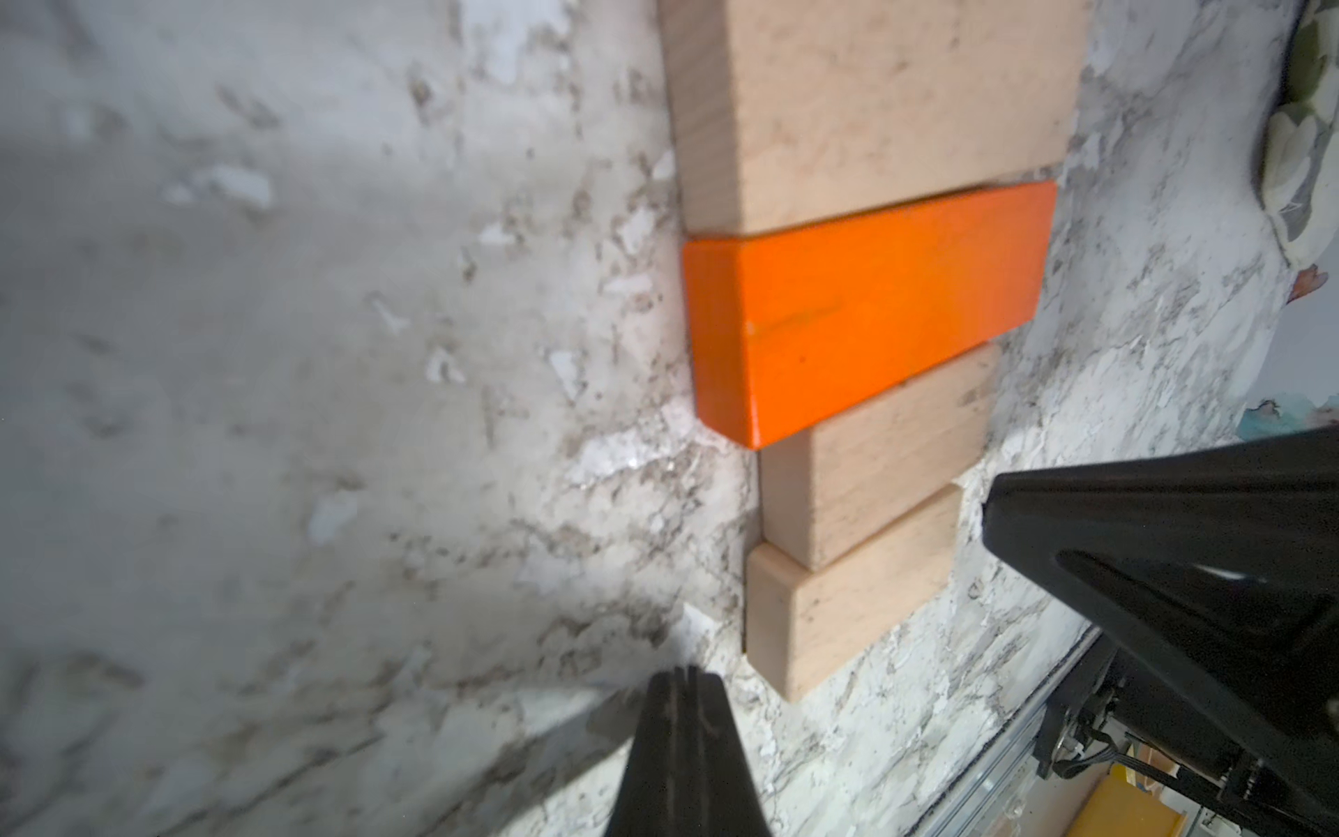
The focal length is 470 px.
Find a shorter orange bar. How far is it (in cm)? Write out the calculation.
Position in the image: (830, 309)
Edge pixels: (861, 215), (891, 385)
Size in pixels = √((891 - 861)² + (385 - 215)²) = 173 px
Actual size ≈ 2.9 cm
Depth = focal length · actual size / size in pixels = 470 · 2.9 / 173 = 7.9 cm
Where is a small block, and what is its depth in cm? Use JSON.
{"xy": [853, 472], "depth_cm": 8.7}
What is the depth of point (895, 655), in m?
0.16
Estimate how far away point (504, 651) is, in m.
0.07
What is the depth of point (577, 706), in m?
0.09
